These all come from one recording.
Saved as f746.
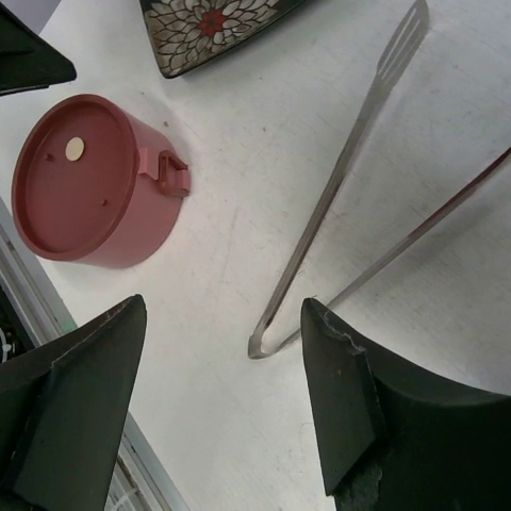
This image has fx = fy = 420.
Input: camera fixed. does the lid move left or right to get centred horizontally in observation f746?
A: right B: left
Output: A
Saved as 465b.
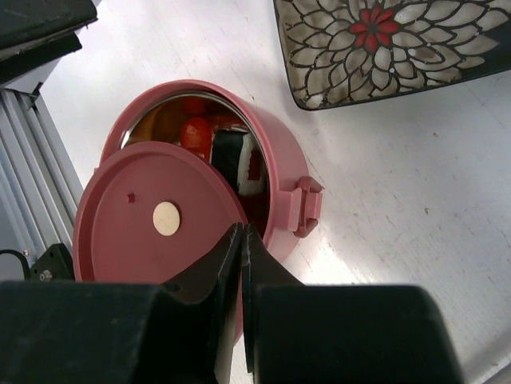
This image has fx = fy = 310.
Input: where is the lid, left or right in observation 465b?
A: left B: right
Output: A
